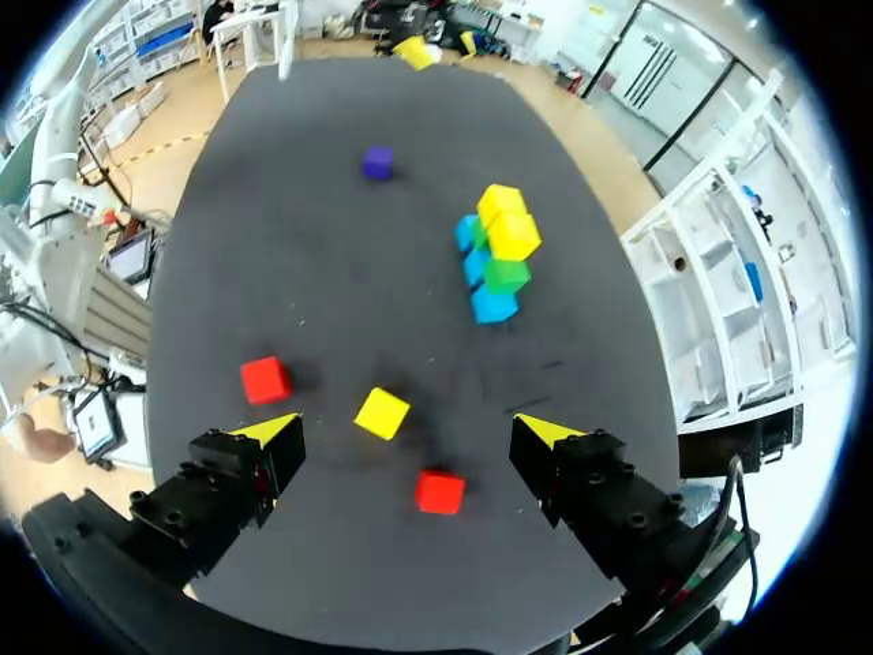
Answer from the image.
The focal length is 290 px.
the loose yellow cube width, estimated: 0.034 meters
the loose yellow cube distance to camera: 0.207 meters
